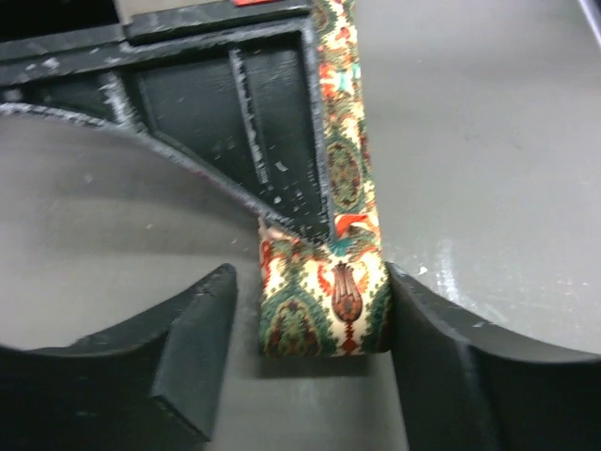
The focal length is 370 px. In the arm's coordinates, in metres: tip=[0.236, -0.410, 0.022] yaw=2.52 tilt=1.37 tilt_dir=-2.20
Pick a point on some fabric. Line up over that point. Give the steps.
Fabric: at (326, 293)
Going straight down, the gripper lands at: (307, 273)
Gap right in the image ≈ 0.007 m
Gap up in the image ≈ -0.013 m
Image right, in the arm's axes = (cos(yaw), sin(yaw)) = (cos(2.52), sin(2.52)) = (-0.813, 0.582)
Image up, in the arm's axes = (-sin(yaw), cos(yaw)) = (-0.582, -0.813)
Move = gap right * image right + gap up * image up = 0.007 * (-0.813, 0.582) + (-0.013) * (-0.582, -0.813) = (0.002, 0.015) m
New position = tip + move = (0.236, -0.410) + (0.002, 0.015) = (0.238, -0.395) m
Length of the move = sqrt(0.002^2 + 0.015^2) = 0.015 m
Lined up to begin with (within 0.02 m)? 0.015 < 0.02, so yes
